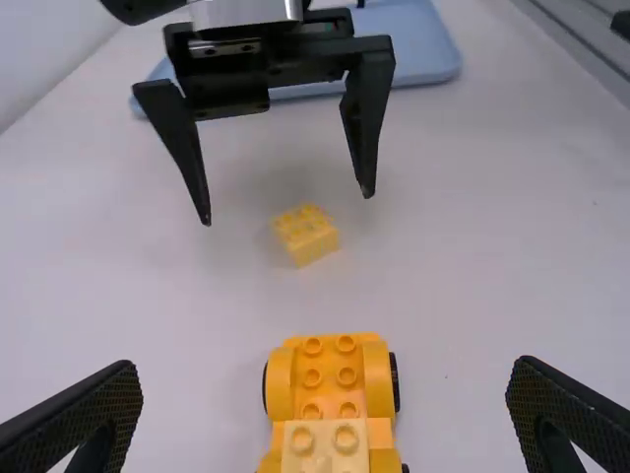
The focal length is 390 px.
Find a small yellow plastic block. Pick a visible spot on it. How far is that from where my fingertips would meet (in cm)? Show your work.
Where the fingertips would meet: pixel (325, 379), depth ≈ 9.5 cm
Small yellow plastic block: pixel (307, 234), depth ≈ 24.7 cm
Forward = object depth - fingertip depth = 24.7 - 9.5 = 15.2 cm
Right of the fingertips ≈ -1.1 cm
Down from the fingertips ≈ -3.8 cm
Distance = √(forward² + right² + down²) = √(15.2² + (-1.1)² + (-3.8)²) = 15.7 cm
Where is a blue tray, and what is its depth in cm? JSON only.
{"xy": [425, 49], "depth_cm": 44.4}
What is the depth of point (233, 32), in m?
0.196
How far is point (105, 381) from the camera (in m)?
0.081
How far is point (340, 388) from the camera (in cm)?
17.3
